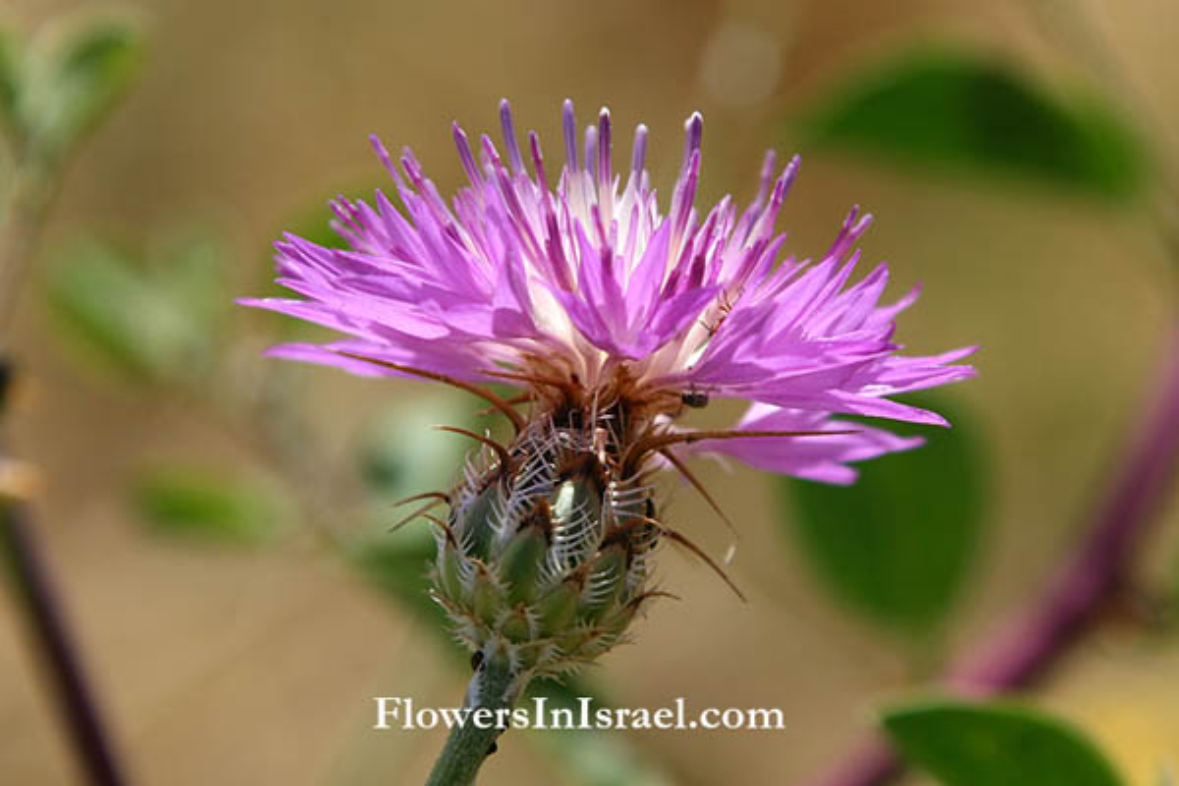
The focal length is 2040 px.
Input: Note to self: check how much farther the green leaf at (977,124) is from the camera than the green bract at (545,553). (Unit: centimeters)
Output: 6.8
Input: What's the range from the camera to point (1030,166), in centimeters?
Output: 18.3
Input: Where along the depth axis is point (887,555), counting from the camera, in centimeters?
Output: 17.4
